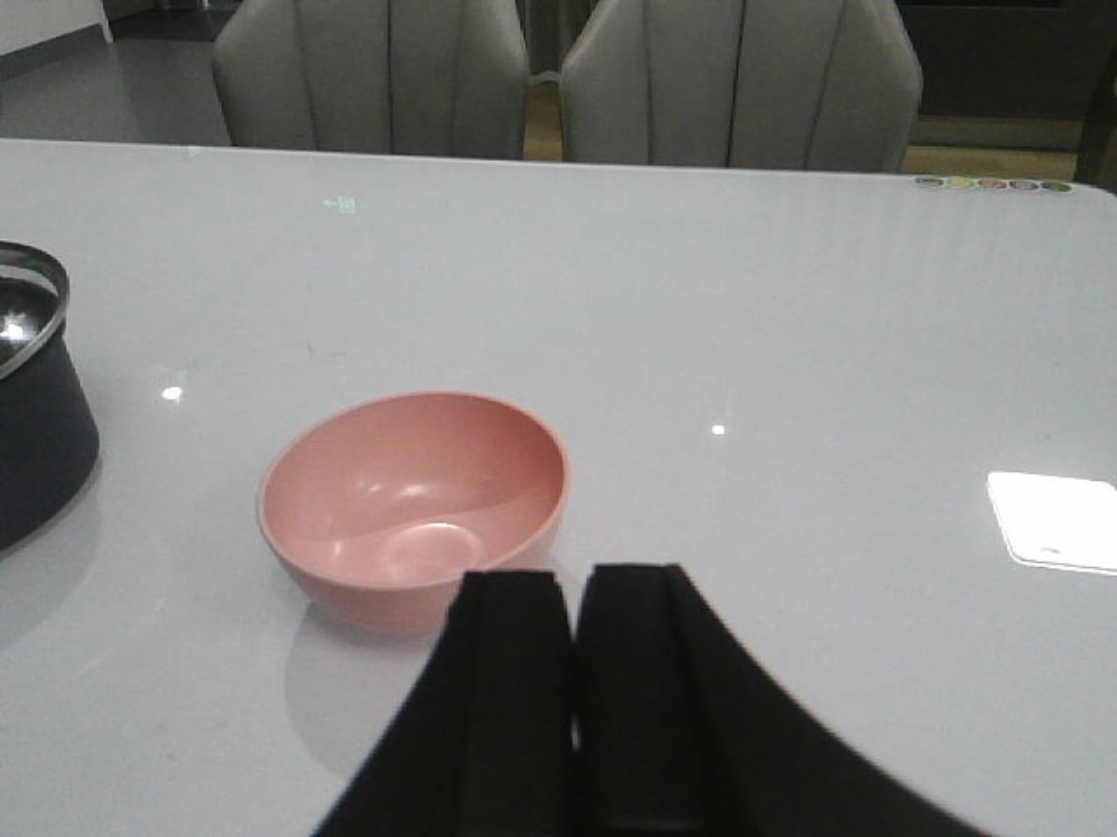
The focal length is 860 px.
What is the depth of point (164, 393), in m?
0.538
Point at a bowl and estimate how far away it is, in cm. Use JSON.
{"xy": [412, 489], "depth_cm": 42.6}
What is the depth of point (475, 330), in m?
0.602
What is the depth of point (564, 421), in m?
0.509
